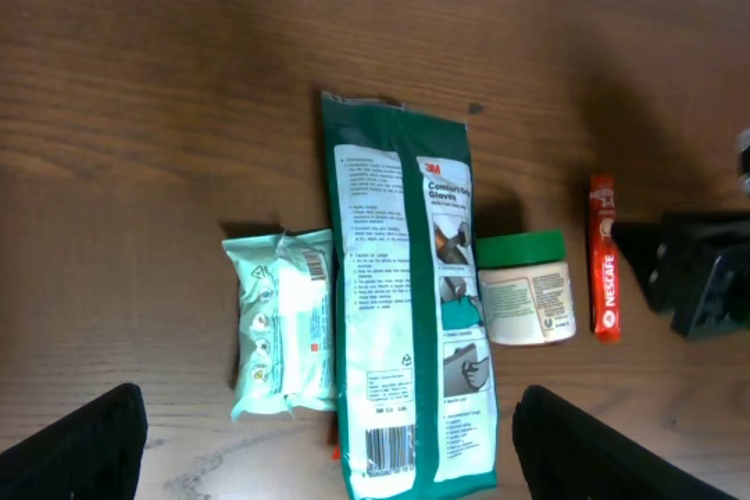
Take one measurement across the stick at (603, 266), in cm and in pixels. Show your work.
True span ≈ 15.0 cm
Edges: (601, 175), (606, 340)
Apparent span = √((606 − 601)² + (340 − 175)²) = 165 px
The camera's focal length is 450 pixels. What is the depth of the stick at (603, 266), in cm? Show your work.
Distance = focal length × true span ÷ apparent span = 450 × 15.0 ÷ 165 = 40.9 cm
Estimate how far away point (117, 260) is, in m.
0.305
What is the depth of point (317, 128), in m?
0.349
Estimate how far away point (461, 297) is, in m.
0.325
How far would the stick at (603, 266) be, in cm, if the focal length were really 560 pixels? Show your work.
Distance = focal length × true span ÷ apparent span = 560 × 15.0 ÷ 165 = 50.9 cm
